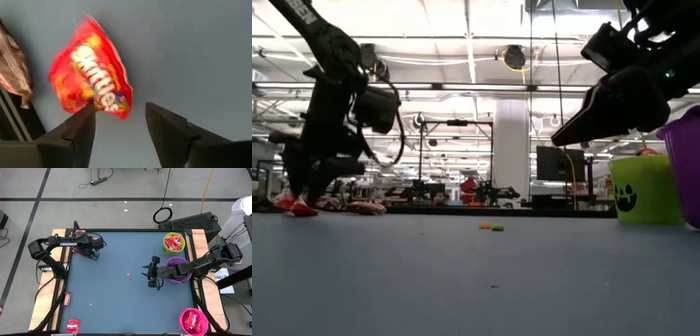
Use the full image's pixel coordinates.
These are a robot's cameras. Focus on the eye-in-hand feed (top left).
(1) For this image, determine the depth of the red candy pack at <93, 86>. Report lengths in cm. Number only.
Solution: 10.8
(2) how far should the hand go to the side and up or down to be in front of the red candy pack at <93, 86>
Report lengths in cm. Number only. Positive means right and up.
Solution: [-1.9, 1.8]
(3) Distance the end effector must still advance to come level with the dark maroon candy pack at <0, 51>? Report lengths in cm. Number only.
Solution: 3.2
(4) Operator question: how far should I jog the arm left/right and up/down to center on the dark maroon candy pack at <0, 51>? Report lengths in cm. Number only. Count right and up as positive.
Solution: [-10.0, 3.9]
